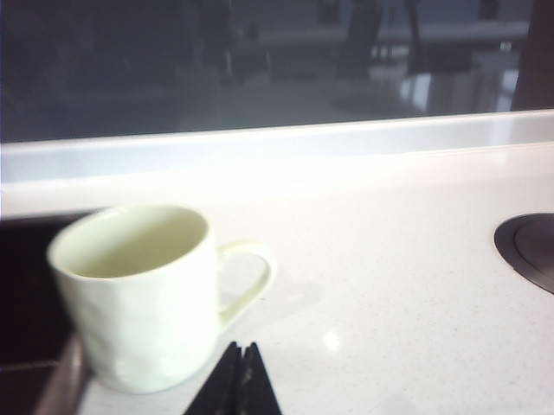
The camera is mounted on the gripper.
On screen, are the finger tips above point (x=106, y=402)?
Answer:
yes
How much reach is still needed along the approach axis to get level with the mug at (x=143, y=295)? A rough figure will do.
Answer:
around 9 cm
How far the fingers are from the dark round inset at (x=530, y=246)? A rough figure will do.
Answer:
around 38 cm
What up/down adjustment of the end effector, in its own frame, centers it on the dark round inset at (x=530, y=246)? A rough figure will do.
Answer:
down by 15 cm
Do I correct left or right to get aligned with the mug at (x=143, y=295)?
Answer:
left
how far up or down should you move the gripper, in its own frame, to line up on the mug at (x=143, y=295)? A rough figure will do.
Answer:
down by 7 cm
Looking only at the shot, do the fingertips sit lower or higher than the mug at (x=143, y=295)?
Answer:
lower
